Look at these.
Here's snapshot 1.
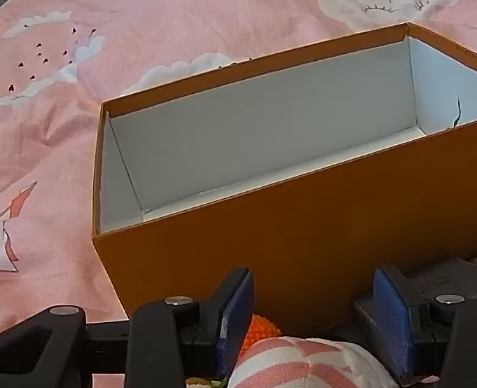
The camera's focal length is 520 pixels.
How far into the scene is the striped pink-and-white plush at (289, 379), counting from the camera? By my estimate, the striped pink-and-white plush at (289, 379) is 21.9 cm from the camera.
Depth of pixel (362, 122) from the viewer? From the viewpoint of this photo, pixel (362, 122) is 51.1 cm away.
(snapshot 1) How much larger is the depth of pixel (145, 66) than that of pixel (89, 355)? Taking pixel (89, 355) as the reference, pixel (145, 66) is farther away by 51.8 cm.
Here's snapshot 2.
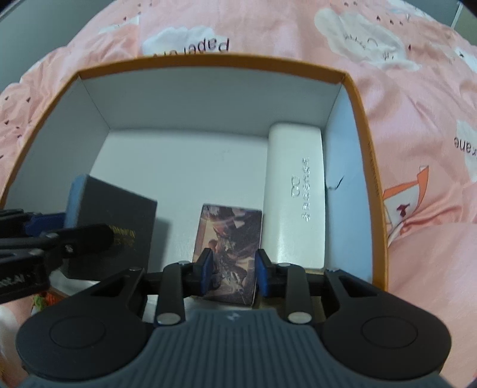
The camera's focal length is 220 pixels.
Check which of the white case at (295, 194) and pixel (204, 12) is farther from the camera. In terms of distance to the camera, between the white case at (295, 194) and pixel (204, 12) the larger belongs to pixel (204, 12).
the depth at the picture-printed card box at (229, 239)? The picture-printed card box at (229, 239) sits 19.7 cm from the camera.
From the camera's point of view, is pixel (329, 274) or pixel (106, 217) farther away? In terms of distance to the camera, between pixel (106, 217) and pixel (329, 274) the larger belongs to pixel (106, 217).
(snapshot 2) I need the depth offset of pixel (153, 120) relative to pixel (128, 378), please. The depth of pixel (153, 120) exceeds that of pixel (128, 378) by 22.9 cm.
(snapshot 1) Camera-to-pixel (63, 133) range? Pixel (63, 133) is at a depth of 59.5 cm.
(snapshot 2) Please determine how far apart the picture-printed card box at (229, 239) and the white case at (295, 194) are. A string stretched from the picture-printed card box at (229, 239) to the white case at (295, 194) would measure 7.4 cm.
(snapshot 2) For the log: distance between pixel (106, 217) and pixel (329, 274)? The segment joining pixel (106, 217) and pixel (329, 274) has a length of 14.8 cm.
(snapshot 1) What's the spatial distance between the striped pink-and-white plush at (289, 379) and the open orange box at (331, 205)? The striped pink-and-white plush at (289, 379) and the open orange box at (331, 205) are 10.5 cm apart.
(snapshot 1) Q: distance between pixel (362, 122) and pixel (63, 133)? Straight-line distance, pixel (362, 122) to pixel (63, 133): 34.3 cm.
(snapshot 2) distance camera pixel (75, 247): The estimated depth of pixel (75, 247) from the camera is 10.8 cm.
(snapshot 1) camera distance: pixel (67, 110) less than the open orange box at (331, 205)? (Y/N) N
